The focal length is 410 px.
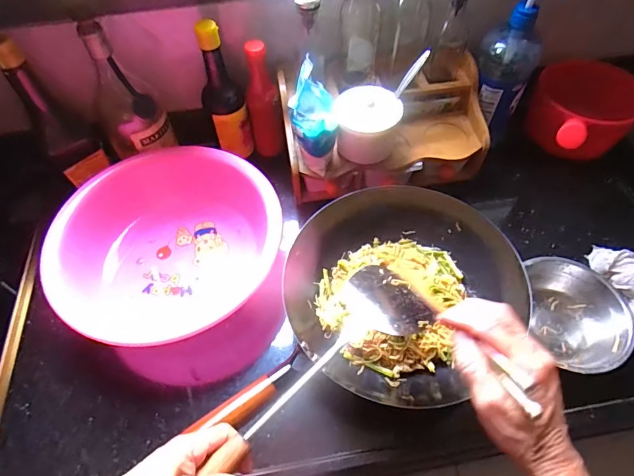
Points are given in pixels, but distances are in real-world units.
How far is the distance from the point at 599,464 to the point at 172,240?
5.804 ft

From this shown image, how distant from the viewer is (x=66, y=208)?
1.897ft

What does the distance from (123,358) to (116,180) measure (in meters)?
0.260

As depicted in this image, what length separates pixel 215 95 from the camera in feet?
2.109

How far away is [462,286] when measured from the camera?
1.870ft

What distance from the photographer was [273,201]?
569mm

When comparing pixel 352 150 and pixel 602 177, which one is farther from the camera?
pixel 602 177

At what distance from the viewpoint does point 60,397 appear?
20.85 inches

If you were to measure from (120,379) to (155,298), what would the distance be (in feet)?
0.386

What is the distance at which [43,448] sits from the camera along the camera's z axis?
19.55 inches

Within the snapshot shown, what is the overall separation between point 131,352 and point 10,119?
2.097 ft

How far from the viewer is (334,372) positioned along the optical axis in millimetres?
522

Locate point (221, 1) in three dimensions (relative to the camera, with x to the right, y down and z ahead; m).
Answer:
(-0.147, -0.365, 0.628)

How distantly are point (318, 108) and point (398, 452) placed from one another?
1149 mm

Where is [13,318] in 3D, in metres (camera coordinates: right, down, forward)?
(-0.436, 0.115, 0.584)

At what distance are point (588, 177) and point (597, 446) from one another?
4.459 feet

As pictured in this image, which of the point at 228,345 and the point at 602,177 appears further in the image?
the point at 602,177

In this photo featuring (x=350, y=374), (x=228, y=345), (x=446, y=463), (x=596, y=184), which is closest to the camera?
(x=350, y=374)

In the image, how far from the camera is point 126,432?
506 mm

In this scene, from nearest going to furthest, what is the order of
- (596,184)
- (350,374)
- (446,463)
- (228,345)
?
(350,374) → (228,345) → (596,184) → (446,463)

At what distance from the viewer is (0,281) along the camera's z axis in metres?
0.624

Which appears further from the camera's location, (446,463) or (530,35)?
(446,463)

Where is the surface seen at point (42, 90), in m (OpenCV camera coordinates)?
(-0.413, -0.222, 0.612)
